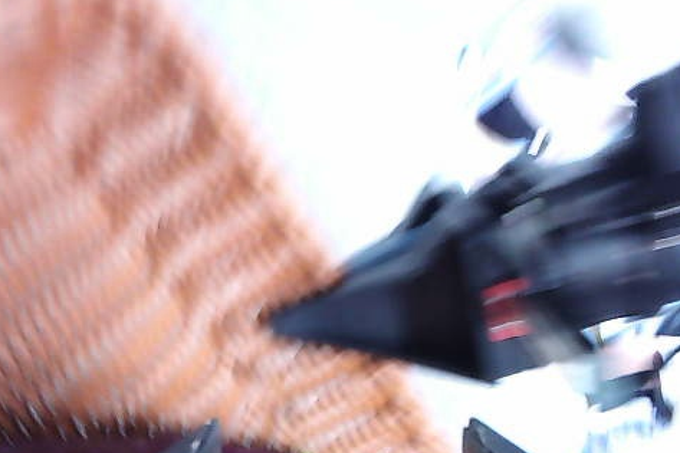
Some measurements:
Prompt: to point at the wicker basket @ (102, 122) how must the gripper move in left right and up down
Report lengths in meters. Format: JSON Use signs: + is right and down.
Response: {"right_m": -0.086, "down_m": -0.052}

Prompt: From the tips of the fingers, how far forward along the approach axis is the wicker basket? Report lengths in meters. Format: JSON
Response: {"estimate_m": 0.130}

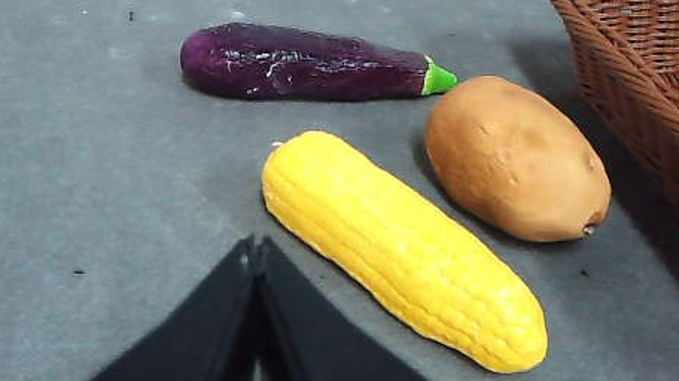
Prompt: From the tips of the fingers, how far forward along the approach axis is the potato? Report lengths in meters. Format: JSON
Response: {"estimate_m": 0.153}

